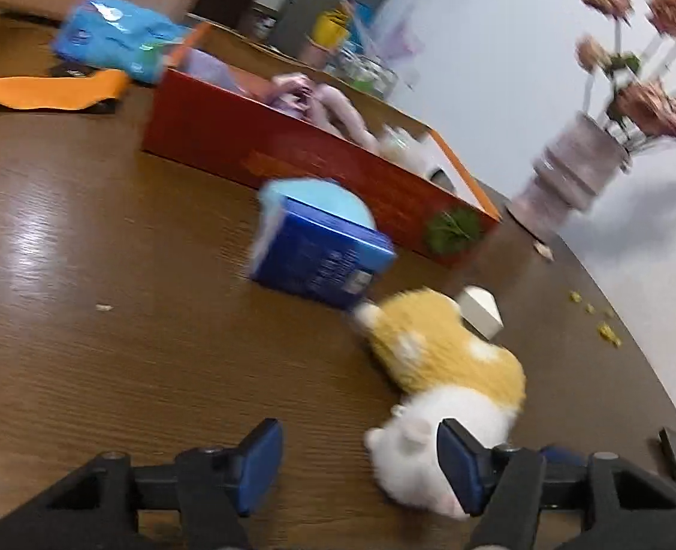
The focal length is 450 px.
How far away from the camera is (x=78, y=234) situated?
22.4 cm

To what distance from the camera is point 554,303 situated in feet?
1.814

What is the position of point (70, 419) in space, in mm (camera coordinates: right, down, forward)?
(-110, 55, 151)

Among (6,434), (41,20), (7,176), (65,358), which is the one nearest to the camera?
(6,434)

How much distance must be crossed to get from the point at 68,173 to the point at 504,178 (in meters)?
1.179

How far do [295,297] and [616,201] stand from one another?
33.46 inches

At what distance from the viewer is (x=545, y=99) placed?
1141 mm

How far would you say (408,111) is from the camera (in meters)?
1.844

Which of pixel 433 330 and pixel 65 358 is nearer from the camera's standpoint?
pixel 65 358

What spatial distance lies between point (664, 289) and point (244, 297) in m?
0.788

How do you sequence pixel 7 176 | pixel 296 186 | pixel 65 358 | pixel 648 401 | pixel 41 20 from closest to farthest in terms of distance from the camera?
pixel 65 358, pixel 7 176, pixel 296 186, pixel 41 20, pixel 648 401

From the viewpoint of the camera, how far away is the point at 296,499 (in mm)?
179

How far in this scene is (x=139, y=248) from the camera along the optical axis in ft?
0.799

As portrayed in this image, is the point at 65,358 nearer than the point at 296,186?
Yes

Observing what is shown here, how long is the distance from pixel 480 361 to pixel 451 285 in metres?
0.191

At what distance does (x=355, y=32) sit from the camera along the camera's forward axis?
228.3cm

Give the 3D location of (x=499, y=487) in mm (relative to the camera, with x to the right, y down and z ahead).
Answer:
(33, 43, 81)

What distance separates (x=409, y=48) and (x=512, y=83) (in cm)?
95.1

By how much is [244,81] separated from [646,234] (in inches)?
30.84

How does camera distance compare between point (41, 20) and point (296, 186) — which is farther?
point (41, 20)

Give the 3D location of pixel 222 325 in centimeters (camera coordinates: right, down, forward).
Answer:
(-6.2, 2.7, 23.4)

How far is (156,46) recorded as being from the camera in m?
0.389

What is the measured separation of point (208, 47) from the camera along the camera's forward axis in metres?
0.458
